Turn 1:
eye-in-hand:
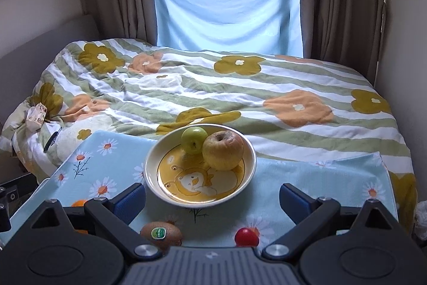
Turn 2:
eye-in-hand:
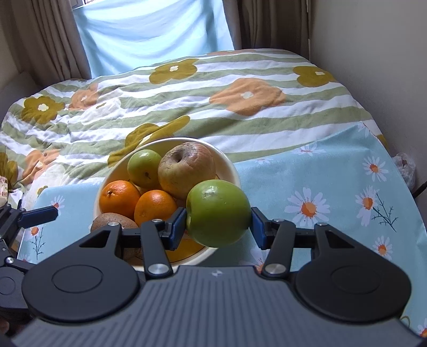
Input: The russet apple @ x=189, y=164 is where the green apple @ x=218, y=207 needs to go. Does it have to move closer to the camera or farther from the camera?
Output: farther
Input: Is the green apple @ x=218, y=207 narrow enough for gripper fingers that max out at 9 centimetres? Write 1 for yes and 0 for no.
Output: 1
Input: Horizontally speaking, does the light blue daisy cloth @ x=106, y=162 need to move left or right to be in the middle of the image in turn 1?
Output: right
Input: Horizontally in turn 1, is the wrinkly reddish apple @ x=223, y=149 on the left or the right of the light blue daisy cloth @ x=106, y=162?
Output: right
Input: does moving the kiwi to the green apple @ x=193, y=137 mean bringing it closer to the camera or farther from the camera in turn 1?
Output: farther
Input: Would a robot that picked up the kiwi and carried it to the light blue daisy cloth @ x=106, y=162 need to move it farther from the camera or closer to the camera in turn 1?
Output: farther
